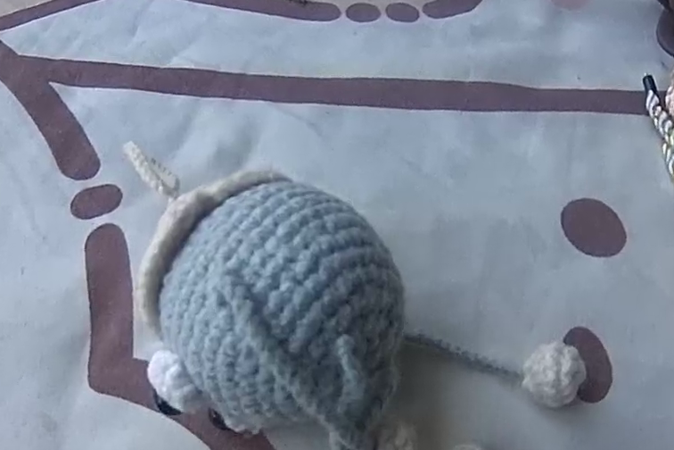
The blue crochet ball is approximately 49 millimeters in width.
